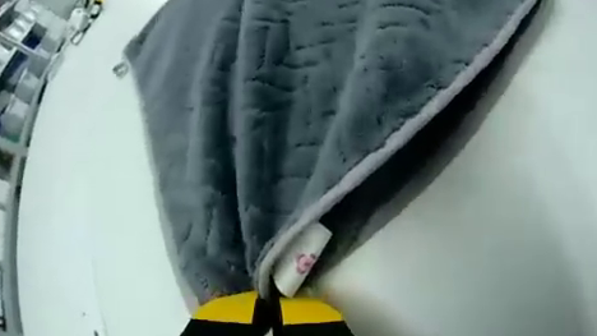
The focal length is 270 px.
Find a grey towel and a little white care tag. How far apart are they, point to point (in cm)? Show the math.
Grey towel: at (305, 54), depth ≈ 12.2 cm
Little white care tag: at (294, 265), depth ≈ 10.5 cm
Offset in the image plane ≈ 9.5 cm
Depth offset = 12.2 - 10.5 = 1.7 cm
Distance = √(offset in the image plane² + depth offset²) = √(9.5² + 1.7²) = 9.7 cm
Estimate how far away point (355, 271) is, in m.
0.11
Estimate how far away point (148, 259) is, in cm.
18.3
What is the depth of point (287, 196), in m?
0.12
